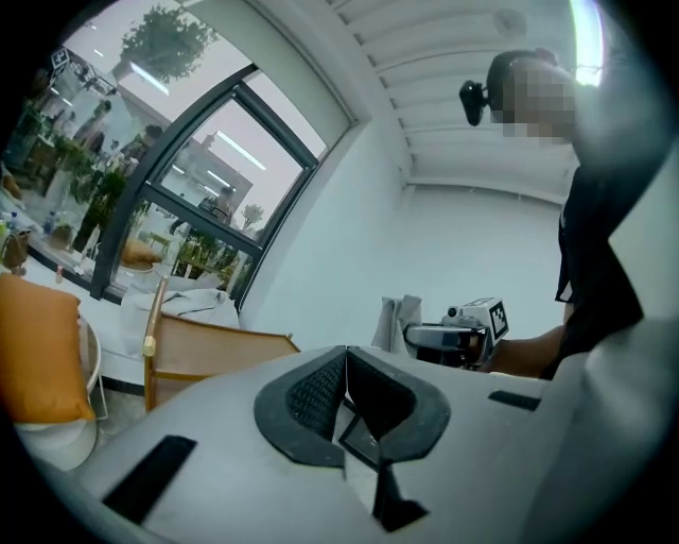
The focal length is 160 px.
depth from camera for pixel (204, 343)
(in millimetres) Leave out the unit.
440
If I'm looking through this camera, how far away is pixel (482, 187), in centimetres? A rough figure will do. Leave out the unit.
137
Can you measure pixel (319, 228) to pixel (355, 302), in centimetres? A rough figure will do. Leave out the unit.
82
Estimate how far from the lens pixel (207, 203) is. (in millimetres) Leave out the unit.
764
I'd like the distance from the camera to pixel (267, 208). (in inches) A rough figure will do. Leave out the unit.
42
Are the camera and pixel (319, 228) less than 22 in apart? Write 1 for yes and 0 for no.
0
